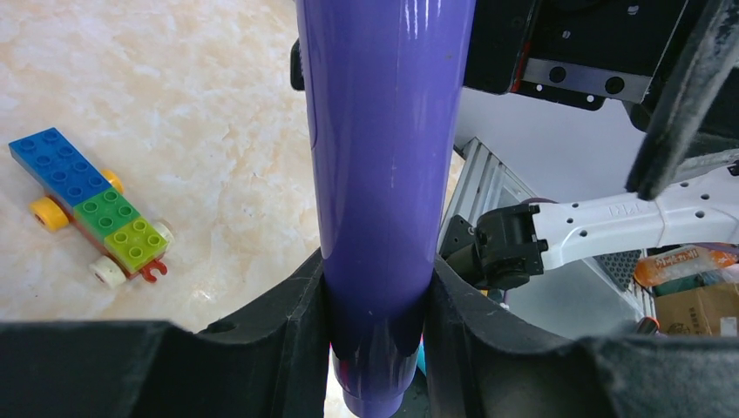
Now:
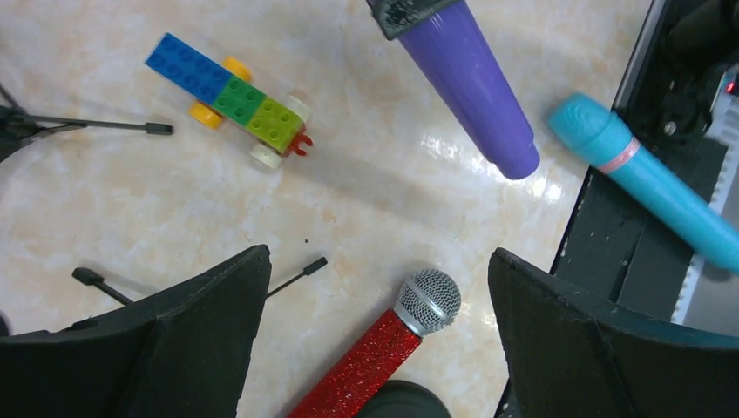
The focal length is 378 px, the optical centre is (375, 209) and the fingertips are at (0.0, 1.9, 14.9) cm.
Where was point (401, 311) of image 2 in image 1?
out of view
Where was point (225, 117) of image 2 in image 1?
[77, 221]
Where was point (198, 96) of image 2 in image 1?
[60, 193]
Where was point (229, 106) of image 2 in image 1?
[96, 213]
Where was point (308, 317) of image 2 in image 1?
out of view
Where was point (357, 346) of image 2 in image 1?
out of view
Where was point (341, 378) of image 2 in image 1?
out of view
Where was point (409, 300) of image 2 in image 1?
out of view
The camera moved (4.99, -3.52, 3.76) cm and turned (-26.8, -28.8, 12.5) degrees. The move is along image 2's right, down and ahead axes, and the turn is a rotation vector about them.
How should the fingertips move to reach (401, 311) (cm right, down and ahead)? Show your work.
Same point in image 1: out of view, so can't triangulate
Depth ≈ 30.3 cm
Right of the camera = (x − centre x) × depth ÷ focal length = (401 − 375) × 30.3 ÷ 378 = 2.1 cm
Down from the camera = (y − centre y) × depth ÷ focal length = (311 − 209) × 30.3 ÷ 378 = 8.2 cm
Offset = (right, down, depth) − fingertips = (2.1, 8.2, 30.3) − (0.0, 1.9, 14.9) = (2.1, 6.3, 15.4) cm
Would the fingertips close on that exact spot? no
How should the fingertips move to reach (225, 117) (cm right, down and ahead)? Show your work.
Same point in image 1: (77, 221)
Lens distortion: small
Corrected for the turn = (77, 221) rotated by (26.8, 28.8, -12.5) degrees = (294, 87)
Shift in x = 294 − 225 = 69 px
Pixels from centre = 294 − 375 = -81 px
Depth = (focal length × move right − pixels from centre × move ahead) ÷ shift = (378 × 4.99 − (-81) × 3.76) ÷ 69 = (1886.22 − (-304.56)) ÷ 69 = 2190.78 ÷ 69 = 31.8 cm
Right of the camera = (x − centre x) × depth ÷ focal length = (225 − 375) × 31.8 ÷ 378 = -12.6 cm
Down from the camera = (y − centre y) × depth ÷ focal length = (117 − 209) × 31.8 ÷ 378 = -7.7 cm
Offset = (right, down, depth) − fingertips = (-12.6, -7.7, 31.8) − (0.0, 1.9, 14.9) = (-12.6, -9.6, 16.9) cm
Would the fingertips close on that exact spot? no
